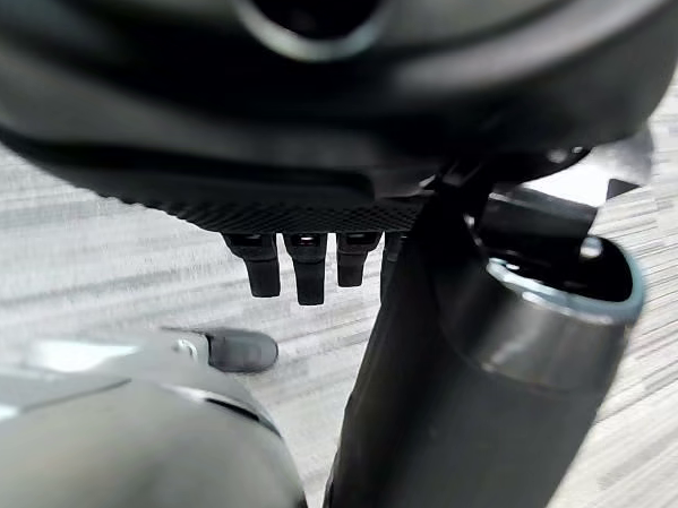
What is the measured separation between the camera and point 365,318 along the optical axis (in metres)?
0.623

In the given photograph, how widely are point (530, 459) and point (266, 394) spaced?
56.6 cm

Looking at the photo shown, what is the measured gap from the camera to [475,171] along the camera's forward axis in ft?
0.201

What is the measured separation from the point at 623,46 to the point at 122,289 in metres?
0.608

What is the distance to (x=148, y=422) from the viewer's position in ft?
0.403

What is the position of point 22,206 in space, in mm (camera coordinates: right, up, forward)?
(-459, 68, 515)

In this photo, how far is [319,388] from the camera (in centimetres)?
58.8

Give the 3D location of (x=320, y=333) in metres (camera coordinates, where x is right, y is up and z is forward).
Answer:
(-0.032, -0.140, 0.598)

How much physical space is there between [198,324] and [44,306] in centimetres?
20.9

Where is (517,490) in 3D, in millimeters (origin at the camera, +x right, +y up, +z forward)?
(33, -44, 61)

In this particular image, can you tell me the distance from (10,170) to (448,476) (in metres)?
0.694

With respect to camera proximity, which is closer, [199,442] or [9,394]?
[199,442]

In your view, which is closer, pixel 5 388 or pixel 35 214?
pixel 5 388

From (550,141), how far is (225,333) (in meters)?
0.540

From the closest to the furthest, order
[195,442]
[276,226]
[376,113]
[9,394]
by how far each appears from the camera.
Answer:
[376,113]
[276,226]
[195,442]
[9,394]

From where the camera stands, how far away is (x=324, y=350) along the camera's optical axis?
0.597 metres

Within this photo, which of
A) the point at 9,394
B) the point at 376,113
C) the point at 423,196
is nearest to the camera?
the point at 376,113

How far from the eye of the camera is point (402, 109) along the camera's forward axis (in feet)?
0.167

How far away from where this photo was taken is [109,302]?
0.520 meters

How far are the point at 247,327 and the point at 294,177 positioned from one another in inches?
20.84

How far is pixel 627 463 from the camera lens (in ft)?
2.417

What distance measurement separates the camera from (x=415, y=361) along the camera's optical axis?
0.208 ft

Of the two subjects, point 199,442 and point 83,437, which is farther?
point 199,442
